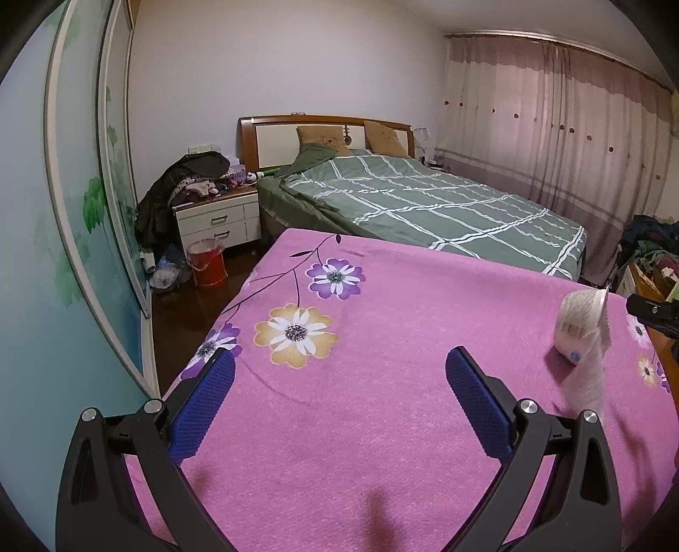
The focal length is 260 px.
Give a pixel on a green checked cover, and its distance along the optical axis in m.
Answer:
[425,204], 1.268 m

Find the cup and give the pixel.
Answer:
(579,323)

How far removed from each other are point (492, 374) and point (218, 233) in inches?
68.91

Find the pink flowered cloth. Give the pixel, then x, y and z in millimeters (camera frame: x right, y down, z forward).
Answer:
(382,404), at (33, 90, 172)

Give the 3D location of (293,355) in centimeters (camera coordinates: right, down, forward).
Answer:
(-3.6, 6.3, 20.8)

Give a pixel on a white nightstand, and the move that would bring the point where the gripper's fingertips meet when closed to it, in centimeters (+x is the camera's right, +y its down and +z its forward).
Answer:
[219, 219], offset (-77.8, -43.2, 144.3)

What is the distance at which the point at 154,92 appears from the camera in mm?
1170

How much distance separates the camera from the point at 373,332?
0.232m

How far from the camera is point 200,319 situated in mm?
1309

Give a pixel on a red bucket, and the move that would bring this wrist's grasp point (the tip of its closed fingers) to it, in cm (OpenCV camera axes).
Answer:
(207, 266), offset (-79.9, -11.7, 134.1)

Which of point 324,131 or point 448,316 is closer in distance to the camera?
point 448,316

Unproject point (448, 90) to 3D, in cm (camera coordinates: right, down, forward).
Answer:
(144.7, -245.4, 250.2)

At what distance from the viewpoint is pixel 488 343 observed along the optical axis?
219 millimetres

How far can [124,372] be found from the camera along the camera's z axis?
599mm

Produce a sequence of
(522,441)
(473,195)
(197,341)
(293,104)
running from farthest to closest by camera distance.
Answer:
1. (293,104)
2. (473,195)
3. (197,341)
4. (522,441)

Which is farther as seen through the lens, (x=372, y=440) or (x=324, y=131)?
(x=324, y=131)

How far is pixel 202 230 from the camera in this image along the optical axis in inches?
60.33

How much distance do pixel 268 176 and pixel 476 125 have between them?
2525 mm

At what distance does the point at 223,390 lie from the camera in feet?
0.309

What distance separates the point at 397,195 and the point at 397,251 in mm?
1156

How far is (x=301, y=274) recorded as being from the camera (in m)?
0.296

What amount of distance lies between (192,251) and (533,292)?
1707 millimetres
